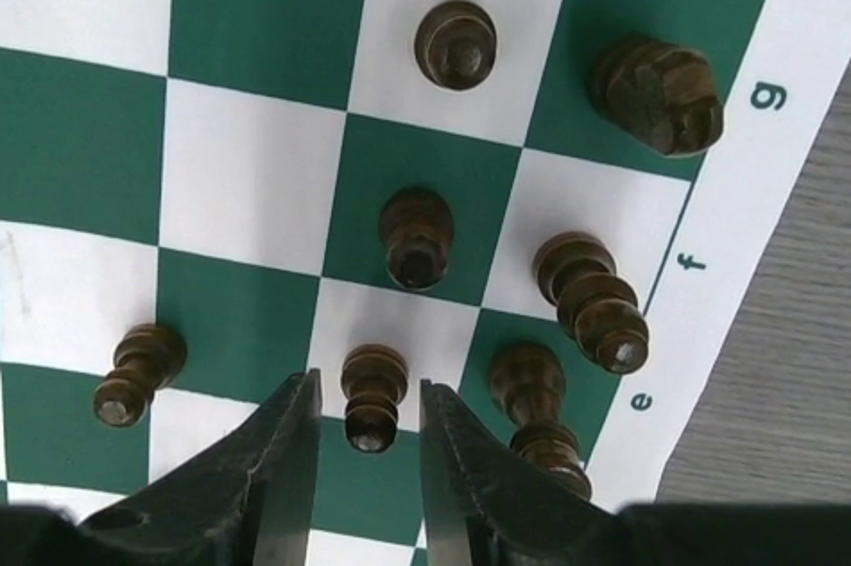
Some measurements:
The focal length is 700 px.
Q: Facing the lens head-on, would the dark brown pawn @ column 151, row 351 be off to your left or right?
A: right
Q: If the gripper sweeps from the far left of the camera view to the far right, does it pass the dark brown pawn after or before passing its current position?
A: before
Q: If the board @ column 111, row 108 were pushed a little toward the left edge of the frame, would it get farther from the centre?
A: yes
